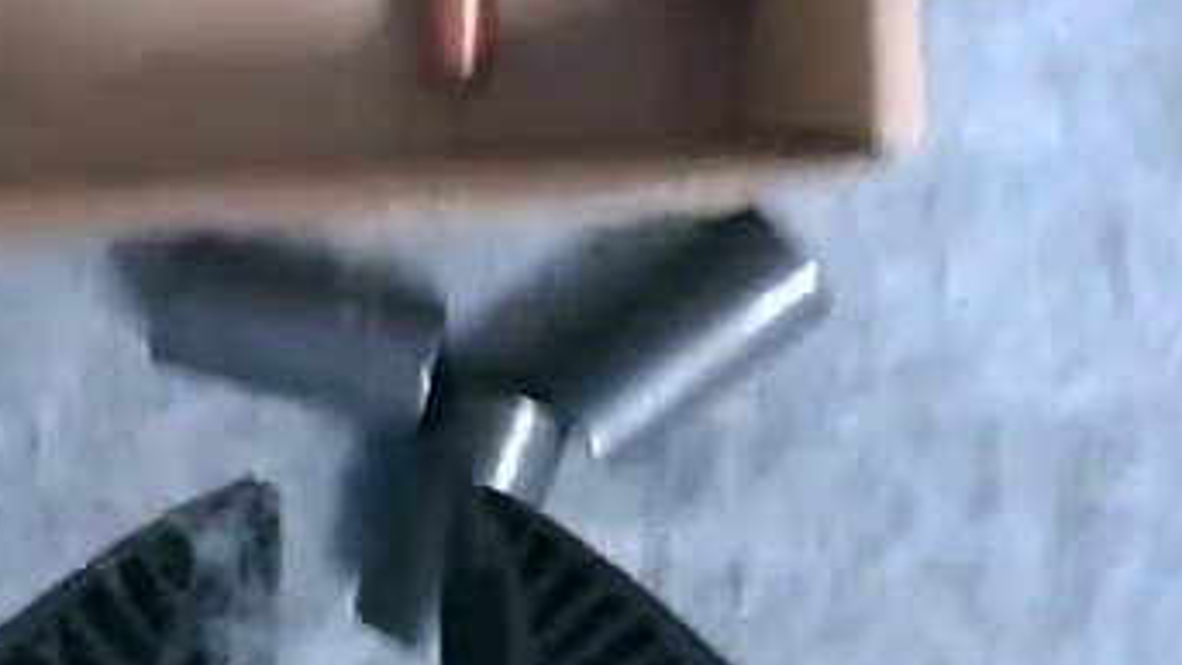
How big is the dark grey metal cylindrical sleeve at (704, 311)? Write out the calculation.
True size ≈ 3.4 cm
Edges: (562, 419), (793, 245)
Size in pixels = √((793 − 562)² + (419 − 245)²) = 289 px
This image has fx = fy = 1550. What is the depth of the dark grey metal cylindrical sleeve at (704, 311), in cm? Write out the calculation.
Distance = focal length × true size ÷ size in pixels = 1550 × 3.4 ÷ 289 = 18.2 cm
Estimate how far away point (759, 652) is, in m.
0.201
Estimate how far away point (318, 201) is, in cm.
15.2
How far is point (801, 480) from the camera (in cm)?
19.9
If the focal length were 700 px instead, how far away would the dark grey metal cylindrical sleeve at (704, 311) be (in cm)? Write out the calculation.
Distance = focal length × true size ÷ size in pixels = 700 × 3.4 ÷ 289 = 8.2 cm
